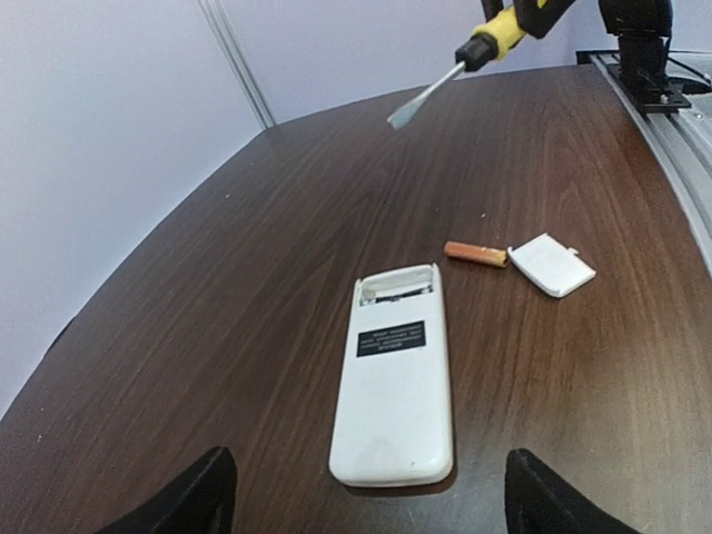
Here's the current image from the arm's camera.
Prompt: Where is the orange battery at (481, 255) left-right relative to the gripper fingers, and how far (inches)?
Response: My estimate is 2.8 in to the right.

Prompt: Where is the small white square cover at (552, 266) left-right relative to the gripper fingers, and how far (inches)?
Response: My estimate is 4.3 in to the right.

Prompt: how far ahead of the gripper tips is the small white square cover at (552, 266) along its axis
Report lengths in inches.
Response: 5.1 in or so.

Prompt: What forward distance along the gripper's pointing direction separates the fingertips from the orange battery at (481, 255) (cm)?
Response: 15.3 cm or so.

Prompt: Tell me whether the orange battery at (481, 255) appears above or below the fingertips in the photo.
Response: In the photo, the orange battery at (481, 255) is above the fingertips.

